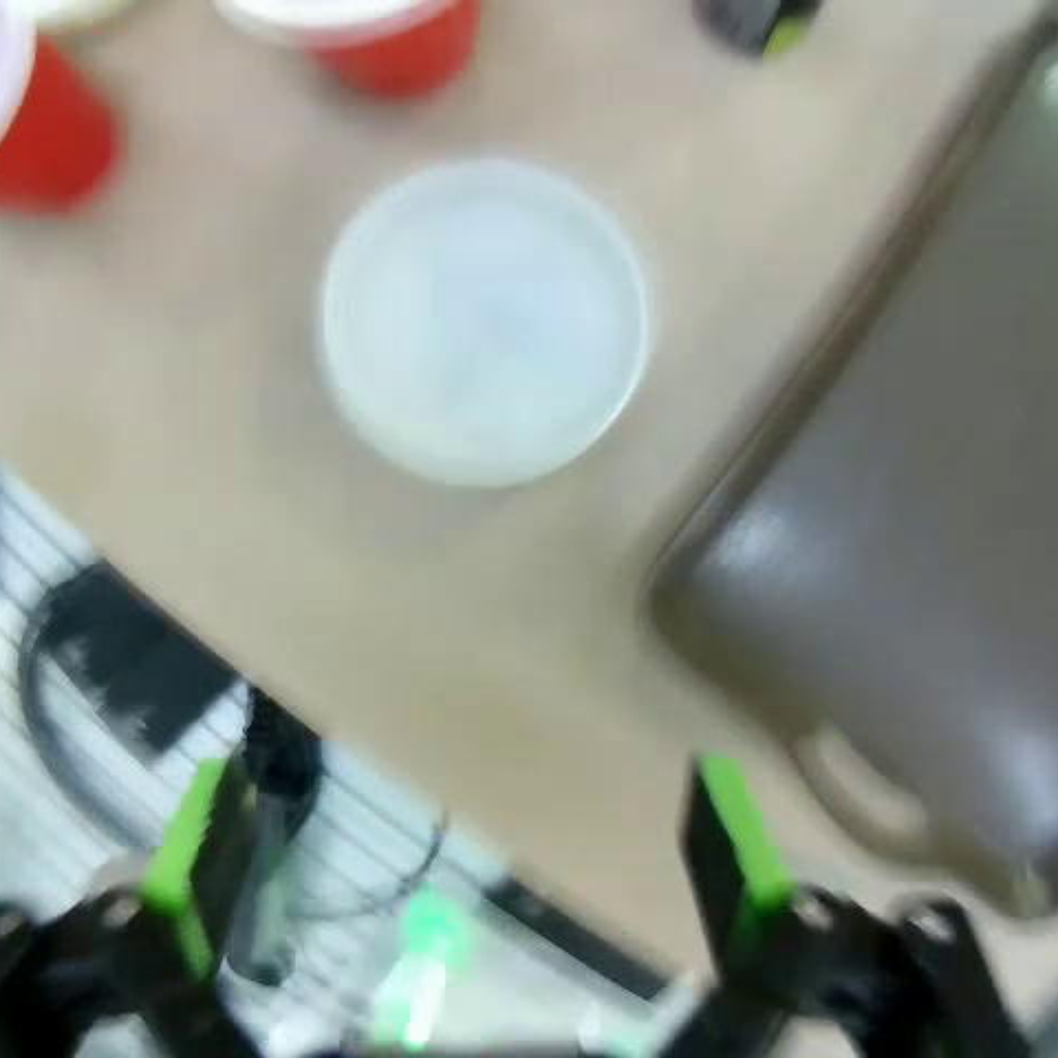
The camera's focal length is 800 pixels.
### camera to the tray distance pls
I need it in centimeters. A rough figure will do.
29 cm.

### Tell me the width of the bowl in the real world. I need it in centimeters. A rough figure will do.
13 cm.

